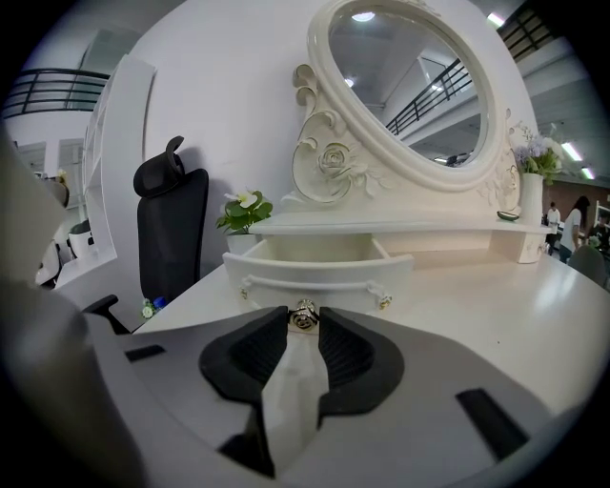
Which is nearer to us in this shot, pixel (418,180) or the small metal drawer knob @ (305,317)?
the small metal drawer knob @ (305,317)
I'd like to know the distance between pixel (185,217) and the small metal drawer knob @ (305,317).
approximately 436 millimetres
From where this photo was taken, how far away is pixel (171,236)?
approximately 364 millimetres
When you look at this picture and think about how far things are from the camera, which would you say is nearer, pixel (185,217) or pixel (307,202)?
pixel (307,202)
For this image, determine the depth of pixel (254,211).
approximately 227 millimetres
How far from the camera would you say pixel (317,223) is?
approximately 168 millimetres
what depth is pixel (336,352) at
approximately 79 millimetres
